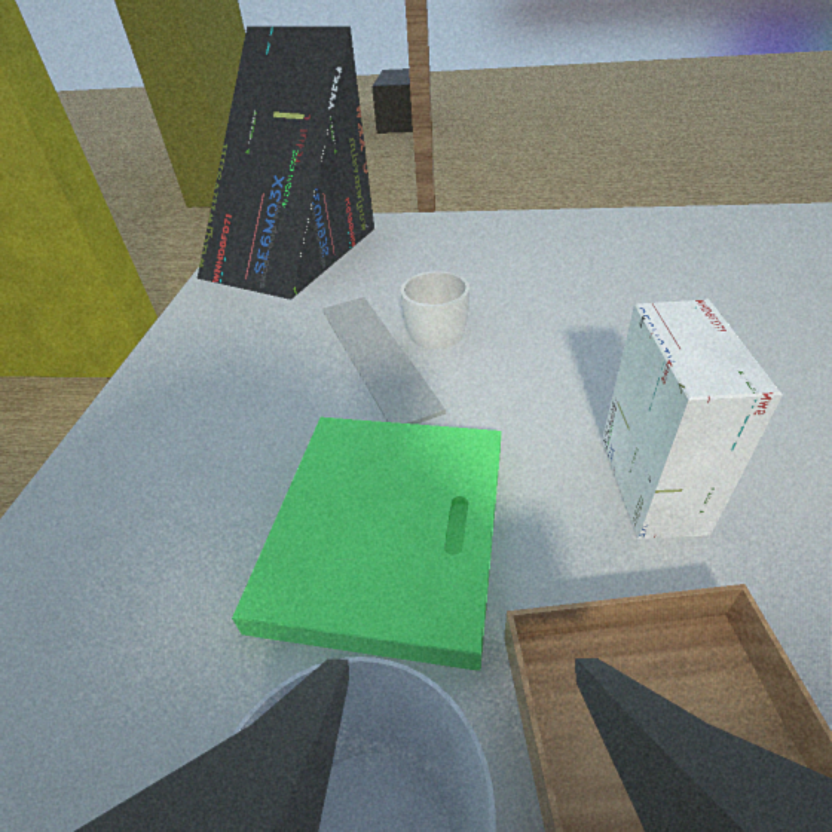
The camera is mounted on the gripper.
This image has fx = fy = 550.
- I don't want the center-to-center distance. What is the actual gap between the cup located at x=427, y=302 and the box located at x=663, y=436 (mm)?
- 118 mm
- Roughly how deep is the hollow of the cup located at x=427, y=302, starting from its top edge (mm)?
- 33 mm
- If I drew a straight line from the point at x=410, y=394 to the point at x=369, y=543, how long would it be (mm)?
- 115 mm
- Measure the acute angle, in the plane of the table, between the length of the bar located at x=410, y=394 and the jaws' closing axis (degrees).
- 67 deg
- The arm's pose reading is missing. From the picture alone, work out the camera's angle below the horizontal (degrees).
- 43 deg
